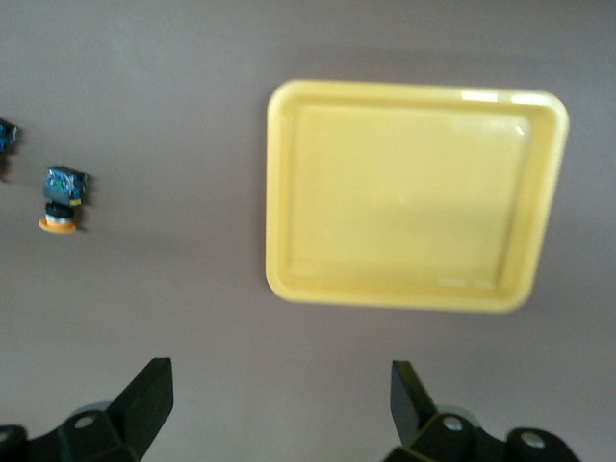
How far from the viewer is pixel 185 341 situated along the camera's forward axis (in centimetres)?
53.2

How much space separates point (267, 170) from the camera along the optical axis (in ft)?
1.509

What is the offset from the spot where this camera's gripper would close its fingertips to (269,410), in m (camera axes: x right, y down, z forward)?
(-0.050, 0.209, 0.396)

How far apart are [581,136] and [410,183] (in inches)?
8.14

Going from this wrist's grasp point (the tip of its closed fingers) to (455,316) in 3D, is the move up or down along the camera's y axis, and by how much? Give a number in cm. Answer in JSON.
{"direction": "down", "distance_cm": 5.5}

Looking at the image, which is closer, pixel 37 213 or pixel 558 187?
pixel 558 187

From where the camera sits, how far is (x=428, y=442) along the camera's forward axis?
0.318 ft

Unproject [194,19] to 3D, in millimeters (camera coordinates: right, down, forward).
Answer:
(-131, -241, 418)

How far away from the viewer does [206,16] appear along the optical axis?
41.7 cm

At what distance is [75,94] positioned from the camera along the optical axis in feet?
1.459

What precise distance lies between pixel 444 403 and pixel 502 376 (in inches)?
3.64

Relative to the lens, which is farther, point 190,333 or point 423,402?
point 190,333

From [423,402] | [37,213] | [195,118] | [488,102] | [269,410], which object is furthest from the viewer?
[269,410]

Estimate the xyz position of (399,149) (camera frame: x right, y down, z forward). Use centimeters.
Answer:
(10.8, -10.0, 45.0)

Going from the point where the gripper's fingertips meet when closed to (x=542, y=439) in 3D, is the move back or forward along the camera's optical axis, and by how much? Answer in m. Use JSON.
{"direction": "back", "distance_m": 0.069}

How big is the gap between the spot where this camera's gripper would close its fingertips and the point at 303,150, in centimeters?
33.1

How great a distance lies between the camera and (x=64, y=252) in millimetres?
502

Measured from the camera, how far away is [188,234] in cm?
48.8

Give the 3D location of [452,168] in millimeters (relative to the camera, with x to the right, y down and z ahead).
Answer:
(174, -78, 455)

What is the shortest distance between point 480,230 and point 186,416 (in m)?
0.507

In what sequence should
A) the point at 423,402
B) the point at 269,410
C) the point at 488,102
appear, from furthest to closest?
1. the point at 269,410
2. the point at 488,102
3. the point at 423,402

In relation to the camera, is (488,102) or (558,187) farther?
(558,187)

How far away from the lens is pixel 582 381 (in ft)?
1.729

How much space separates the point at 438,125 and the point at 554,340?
1.118ft

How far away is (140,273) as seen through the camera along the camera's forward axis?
0.506 metres

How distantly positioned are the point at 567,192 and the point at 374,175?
23.9 cm

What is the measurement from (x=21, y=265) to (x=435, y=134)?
1.887 ft
